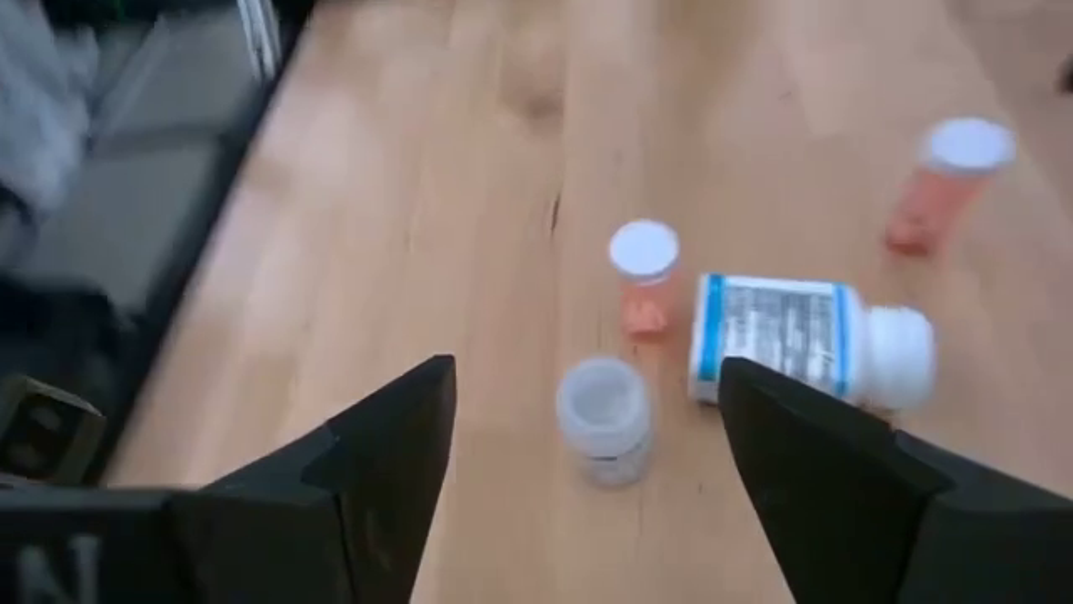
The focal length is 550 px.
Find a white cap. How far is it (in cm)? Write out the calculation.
Location: (642, 250)
Edges: (609, 249), (678, 249)
Apparent size = 678 - 609 = 69 px
True size ≈ 2.6 cm
Depth = focal length * true size / apparent size = 550 * 2.6 / 69 = 20.7 cm
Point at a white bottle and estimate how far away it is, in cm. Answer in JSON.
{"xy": [798, 326], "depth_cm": 20.4}
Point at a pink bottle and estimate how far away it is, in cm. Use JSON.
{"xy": [969, 148], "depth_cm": 20.5}
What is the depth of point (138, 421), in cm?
28.7
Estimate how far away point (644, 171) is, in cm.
31.1
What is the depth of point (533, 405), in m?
0.249
